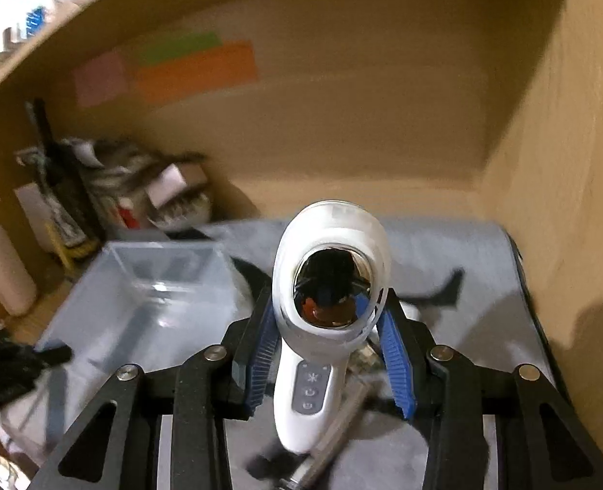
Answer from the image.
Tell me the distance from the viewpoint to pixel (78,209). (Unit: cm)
Pixel (78,209) lies at roughly 34.7 centimetres from the camera.
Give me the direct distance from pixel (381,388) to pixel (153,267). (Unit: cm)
The 3D distance between pixel (381,388) and pixel (153,267) comes to 27.2 centimetres.
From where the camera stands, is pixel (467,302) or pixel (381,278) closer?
Between pixel (467,302) and pixel (381,278), the one that comes first in depth is pixel (381,278).
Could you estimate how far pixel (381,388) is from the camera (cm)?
In this image, the depth of pixel (381,388) is roughly 22.1 centimetres.
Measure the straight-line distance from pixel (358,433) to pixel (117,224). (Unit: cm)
The Euclidean distance from pixel (358,433) to pixel (117,224) measures 45.0 centimetres.
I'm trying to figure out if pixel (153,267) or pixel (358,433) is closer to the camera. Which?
Measured from the camera, the closer of pixel (153,267) and pixel (358,433) is pixel (358,433).
